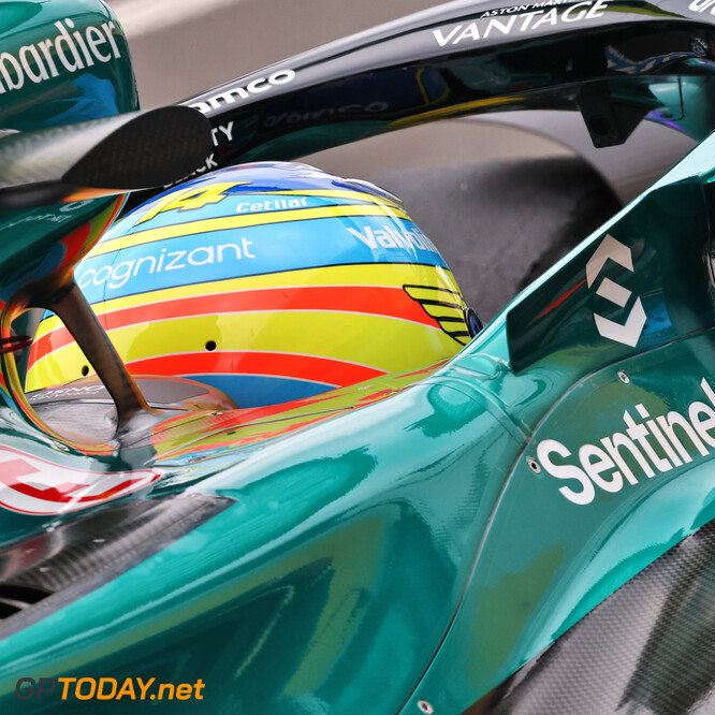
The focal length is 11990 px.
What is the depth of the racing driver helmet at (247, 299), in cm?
965.9
